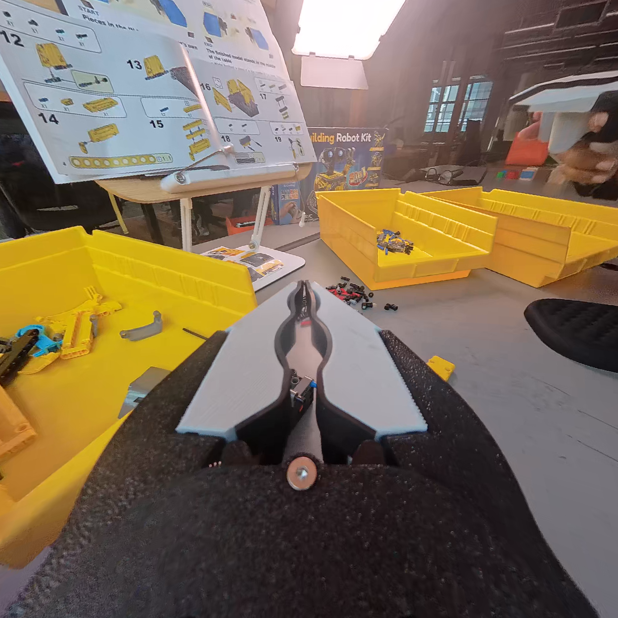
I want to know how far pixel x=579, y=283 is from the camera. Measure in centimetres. Pixel x=579, y=283 sits about 43.9 centimetres away.
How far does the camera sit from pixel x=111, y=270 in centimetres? Around 34.8 centimetres.
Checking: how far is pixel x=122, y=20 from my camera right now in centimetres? It's roughly 26.7 centimetres from the lens.
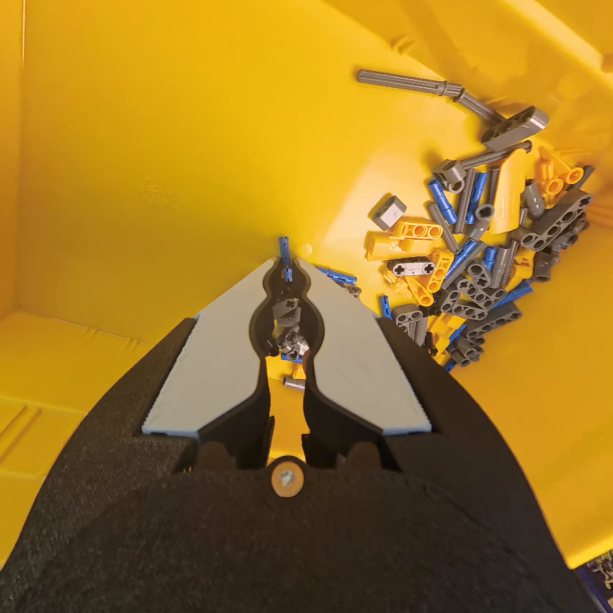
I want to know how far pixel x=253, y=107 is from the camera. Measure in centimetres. Pixel x=253, y=107 sits about 11.6 centimetres away.
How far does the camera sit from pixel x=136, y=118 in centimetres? Around 11.3 centimetres.
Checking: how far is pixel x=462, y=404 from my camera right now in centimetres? It's roughly 7.3 centimetres from the lens.
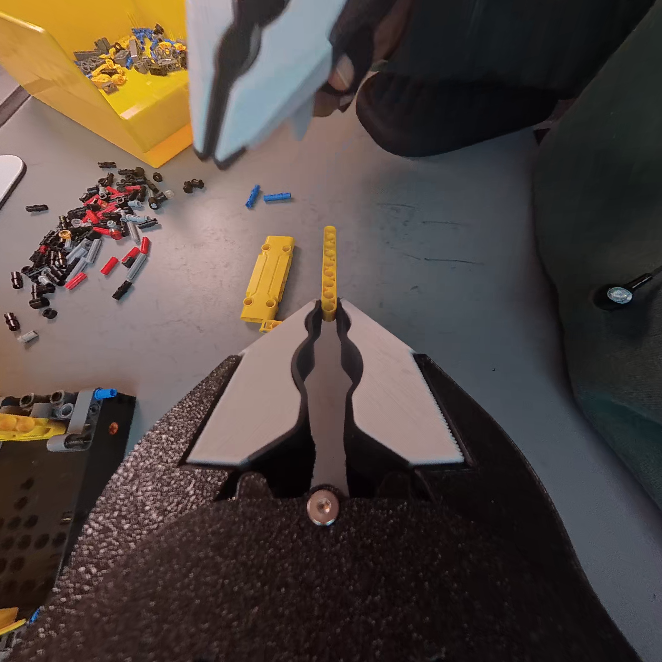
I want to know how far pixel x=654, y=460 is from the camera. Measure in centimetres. Pixel x=654, y=460 sits about 12.4 centimetres away.
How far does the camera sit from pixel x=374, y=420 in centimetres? Around 7.4 centimetres.
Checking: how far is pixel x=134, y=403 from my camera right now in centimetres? It's roughly 17.5 centimetres from the lens.
